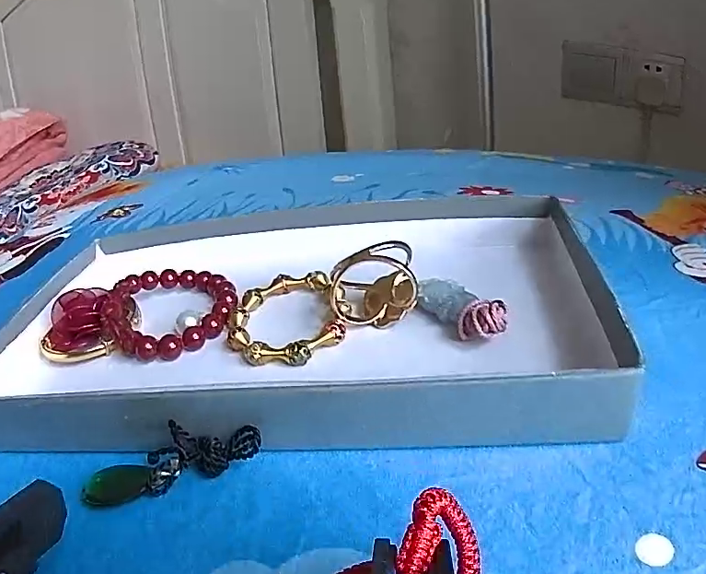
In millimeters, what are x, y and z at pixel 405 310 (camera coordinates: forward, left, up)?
(255, -23, -10)

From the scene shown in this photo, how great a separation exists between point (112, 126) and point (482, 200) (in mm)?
1099

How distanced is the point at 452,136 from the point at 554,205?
0.62 metres

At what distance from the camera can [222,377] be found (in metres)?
0.24

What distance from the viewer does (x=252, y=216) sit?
1.115 ft

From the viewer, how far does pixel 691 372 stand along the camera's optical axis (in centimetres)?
21.2

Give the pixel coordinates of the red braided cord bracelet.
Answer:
(430,534)

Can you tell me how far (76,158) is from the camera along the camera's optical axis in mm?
928

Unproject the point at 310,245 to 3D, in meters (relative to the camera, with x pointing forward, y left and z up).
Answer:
(0.333, 0.025, 0.025)

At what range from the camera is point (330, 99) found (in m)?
0.93

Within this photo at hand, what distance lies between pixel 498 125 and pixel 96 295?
70.8cm

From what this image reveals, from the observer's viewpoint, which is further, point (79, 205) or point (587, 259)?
point (79, 205)

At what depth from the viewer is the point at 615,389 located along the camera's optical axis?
0.551 feet

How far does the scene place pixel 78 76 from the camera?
3.788 ft

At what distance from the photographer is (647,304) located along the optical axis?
10.42 inches

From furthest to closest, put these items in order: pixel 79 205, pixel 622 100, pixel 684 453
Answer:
pixel 622 100, pixel 79 205, pixel 684 453

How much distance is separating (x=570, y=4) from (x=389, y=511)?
2.587 feet

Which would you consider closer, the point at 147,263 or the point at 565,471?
the point at 565,471
